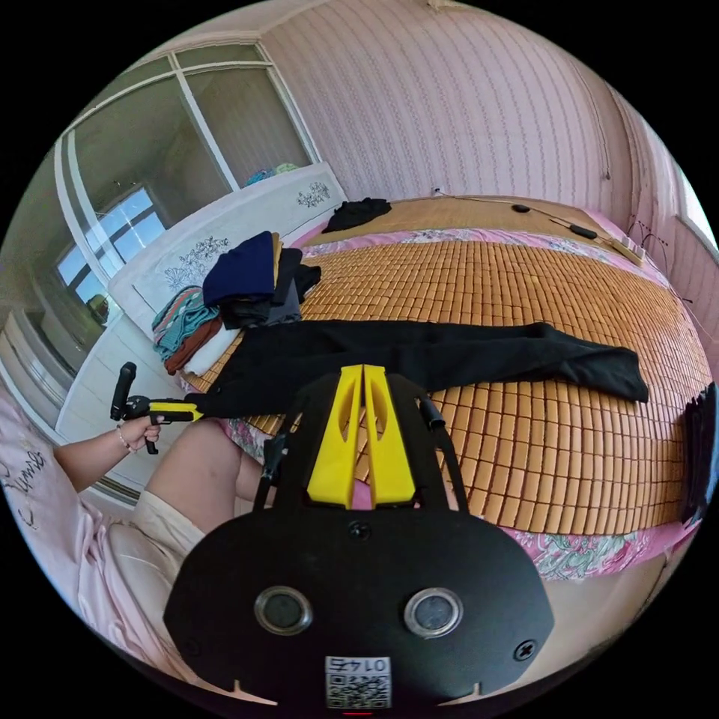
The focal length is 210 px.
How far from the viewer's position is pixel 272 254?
0.630 m

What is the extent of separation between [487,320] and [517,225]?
76.0 centimetres

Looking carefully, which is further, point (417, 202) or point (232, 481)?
point (417, 202)

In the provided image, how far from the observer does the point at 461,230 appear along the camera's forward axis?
763 mm

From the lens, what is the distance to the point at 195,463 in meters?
0.352

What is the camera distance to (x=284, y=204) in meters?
1.169

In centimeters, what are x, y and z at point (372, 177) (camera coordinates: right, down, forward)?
(10.1, -165.4, 139.8)

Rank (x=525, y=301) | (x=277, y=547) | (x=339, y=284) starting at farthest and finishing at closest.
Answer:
(x=339, y=284) → (x=525, y=301) → (x=277, y=547)

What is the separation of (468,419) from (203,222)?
1.449 meters

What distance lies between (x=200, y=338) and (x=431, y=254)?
0.865 metres

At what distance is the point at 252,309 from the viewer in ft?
1.992

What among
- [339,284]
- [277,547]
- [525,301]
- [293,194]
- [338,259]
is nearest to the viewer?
[277,547]

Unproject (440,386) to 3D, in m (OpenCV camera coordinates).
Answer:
(0.136, 0.034, 0.342)

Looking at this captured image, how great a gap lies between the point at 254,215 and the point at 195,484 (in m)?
1.433

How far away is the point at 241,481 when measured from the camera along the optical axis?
485mm

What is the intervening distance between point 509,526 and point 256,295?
0.769m

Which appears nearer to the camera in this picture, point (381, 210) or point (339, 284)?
point (339, 284)

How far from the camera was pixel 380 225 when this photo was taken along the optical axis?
1.081 meters

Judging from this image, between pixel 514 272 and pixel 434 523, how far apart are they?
0.695 m

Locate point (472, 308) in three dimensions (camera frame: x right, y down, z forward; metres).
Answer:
(0.267, -0.138, 0.454)

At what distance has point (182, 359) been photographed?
555 mm

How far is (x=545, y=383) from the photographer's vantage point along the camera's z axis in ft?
0.930

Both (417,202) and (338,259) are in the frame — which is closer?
(338,259)
